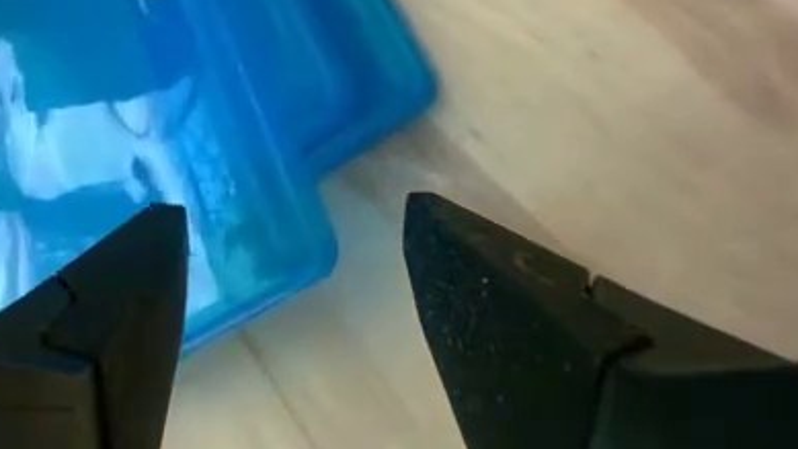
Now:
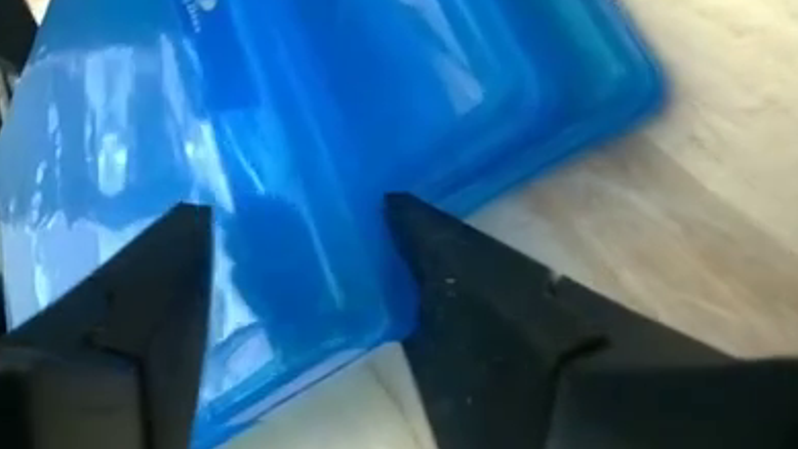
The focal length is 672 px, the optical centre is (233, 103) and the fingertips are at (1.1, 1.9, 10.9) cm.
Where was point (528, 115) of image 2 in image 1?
[350, 112]
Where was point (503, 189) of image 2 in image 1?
[331, 170]
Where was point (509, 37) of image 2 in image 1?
[334, 48]
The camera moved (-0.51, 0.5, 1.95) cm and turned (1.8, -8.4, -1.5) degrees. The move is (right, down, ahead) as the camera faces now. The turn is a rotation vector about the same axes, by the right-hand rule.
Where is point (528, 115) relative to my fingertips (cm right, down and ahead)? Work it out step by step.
Same point in image 1: (350, 112)
Lens distortion: small
Corrected for the turn = (350, 112) rotated by (-1.8, 8.4, 1.5) degrees = (455, 138)
Disparity in x = 455 - 528 = -73 px
Pixels from centre = 455 - 233 = 222 px
Depth = (focal length * move right - pixels from centre * move ahead) / disparity = (672 * (-0.51) - 222 * 1.95) / (-73) = (-342.72 - 432.9) / (-73) = -775.62 / (-73) = 10.6 cm
Right of the camera = (x - centre x) * depth / focal length = (528 - 233) * 10.6 / 672 = 4.7 cm
Down from the camera = (y - centre y) * depth / focal length = (115 - 103) * 10.6 / 672 = 0.2 cm
Offset = (right, down, depth) - fingertips = (4.7, 0.2, 10.6) - (1.1, 1.9, 10.9) = (3.6, -1.7, -0.3) cm
Is that point where the fingertips would close? maybe
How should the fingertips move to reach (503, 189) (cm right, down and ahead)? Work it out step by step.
Same point in image 1: (331, 170)
Lens distortion: small
Corrected for the turn = (331, 170) rotated by (-1.8, 8.4, 1.5) degrees = (433, 198)
Disparity in x = 433 - 503 = -70 px
Pixels from centre = 433 - 233 = 200 px
Depth = (focal length * move right - pixels from centre * move ahead) / disparity = (672 * (-0.51) - 200 * 1.95) / (-70) = (-342.72 - 390) / (-70) = -732.72 / (-70) = 10.5 cm
Right of the camera = (x - centre x) * depth / focal length = (503 - 233) * 10.5 / 672 = 4.2 cm
Down from the camera = (y - centre y) * depth / focal length = (189 - 103) * 10.5 / 672 = 1.3 cm
Offset = (right, down, depth) - fingertips = (4.2, 1.3, 10.5) - (1.1, 1.9, 10.9) = (3.1, -0.6, -0.4) cm
Is that point where the fingertips would close? maybe
